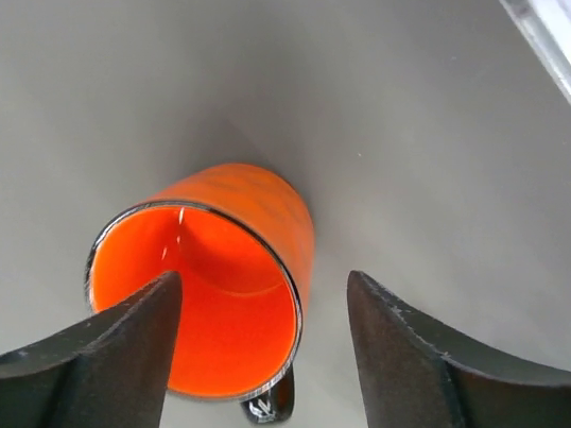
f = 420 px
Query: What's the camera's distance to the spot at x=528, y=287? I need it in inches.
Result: Approx. 8.8 in
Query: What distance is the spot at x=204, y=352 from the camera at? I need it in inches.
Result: Approx. 7.7 in
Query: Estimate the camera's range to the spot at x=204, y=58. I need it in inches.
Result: Approx. 8.3 in
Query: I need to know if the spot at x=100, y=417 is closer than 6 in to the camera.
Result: Yes
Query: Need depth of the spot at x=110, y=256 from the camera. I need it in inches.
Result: Approx. 6.7 in
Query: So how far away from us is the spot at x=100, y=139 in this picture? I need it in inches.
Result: Approx. 9.1 in
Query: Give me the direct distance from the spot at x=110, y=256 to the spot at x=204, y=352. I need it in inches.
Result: Approx. 2.5 in
